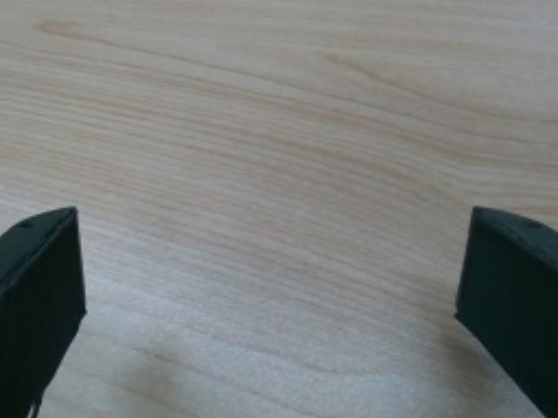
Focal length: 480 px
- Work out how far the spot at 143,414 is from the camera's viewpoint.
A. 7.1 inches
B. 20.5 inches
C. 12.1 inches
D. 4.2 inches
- D
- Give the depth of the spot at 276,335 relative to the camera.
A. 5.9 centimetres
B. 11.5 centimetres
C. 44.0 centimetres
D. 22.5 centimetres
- B
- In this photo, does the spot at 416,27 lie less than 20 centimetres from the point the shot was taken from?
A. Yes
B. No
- A
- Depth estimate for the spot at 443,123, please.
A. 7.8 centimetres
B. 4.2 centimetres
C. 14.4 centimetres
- C
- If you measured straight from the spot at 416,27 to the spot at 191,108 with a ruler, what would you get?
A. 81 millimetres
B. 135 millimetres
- A
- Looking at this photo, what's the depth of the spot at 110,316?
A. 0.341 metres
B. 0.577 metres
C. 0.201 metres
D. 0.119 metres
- D
